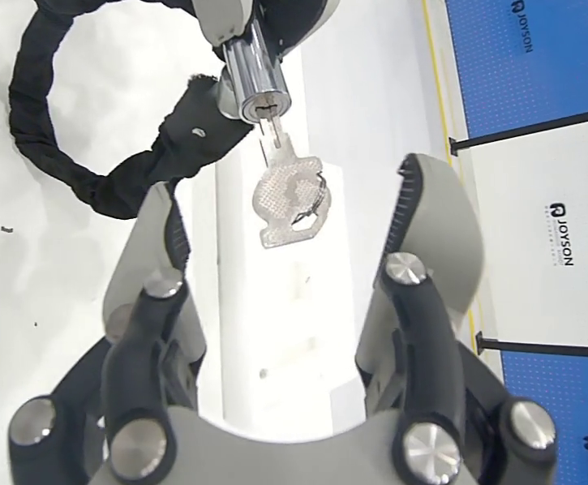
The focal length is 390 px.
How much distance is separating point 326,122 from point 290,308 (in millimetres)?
1431

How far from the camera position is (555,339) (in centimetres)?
307.1

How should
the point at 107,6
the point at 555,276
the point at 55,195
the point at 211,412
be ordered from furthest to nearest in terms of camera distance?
the point at 555,276, the point at 211,412, the point at 107,6, the point at 55,195

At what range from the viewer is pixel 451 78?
3.404 metres

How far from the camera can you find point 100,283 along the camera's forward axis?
349 mm

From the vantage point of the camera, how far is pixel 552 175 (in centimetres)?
305.6

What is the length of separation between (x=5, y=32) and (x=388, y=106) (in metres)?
2.282

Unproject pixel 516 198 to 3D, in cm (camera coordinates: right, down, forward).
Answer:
(188.9, -36.7, 323.8)

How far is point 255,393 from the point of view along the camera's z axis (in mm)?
435

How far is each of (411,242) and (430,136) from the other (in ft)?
9.913

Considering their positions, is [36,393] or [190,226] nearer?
[36,393]

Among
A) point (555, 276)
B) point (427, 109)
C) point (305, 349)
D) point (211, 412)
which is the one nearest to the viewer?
point (211, 412)

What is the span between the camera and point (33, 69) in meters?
0.275

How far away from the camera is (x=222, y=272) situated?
432mm

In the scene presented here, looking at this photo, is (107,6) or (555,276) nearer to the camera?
(107,6)

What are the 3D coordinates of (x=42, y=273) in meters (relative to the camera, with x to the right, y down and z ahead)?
(-0.204, 0.025, 0.314)

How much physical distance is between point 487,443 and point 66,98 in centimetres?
38.4

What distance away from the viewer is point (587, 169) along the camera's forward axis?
9.534 ft

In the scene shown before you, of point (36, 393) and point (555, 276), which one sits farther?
point (555, 276)

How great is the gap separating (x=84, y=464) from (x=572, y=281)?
3.696 m

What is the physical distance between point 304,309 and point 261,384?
104mm

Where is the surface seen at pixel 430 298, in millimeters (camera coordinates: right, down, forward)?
(28, 12, 83)

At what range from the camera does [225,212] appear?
431 mm
